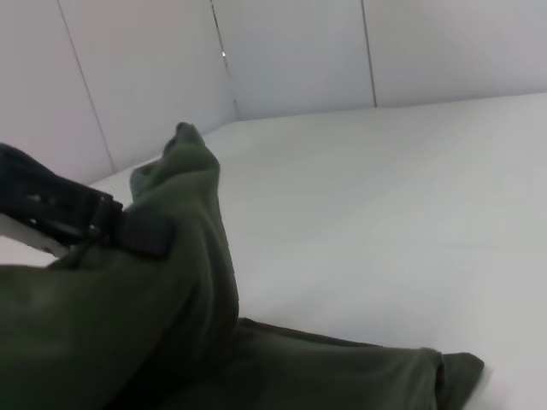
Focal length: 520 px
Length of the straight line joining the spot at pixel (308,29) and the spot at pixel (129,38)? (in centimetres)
36.1

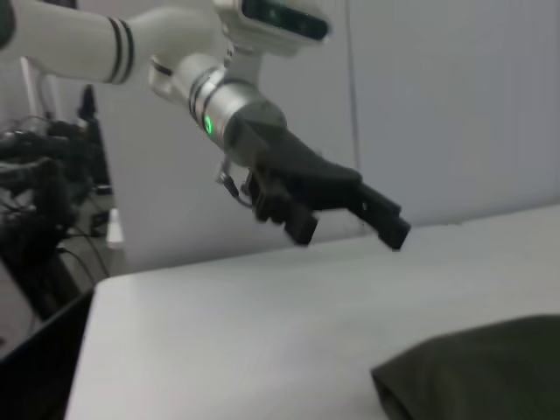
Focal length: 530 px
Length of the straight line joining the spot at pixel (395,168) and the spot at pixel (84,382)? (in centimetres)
59.5

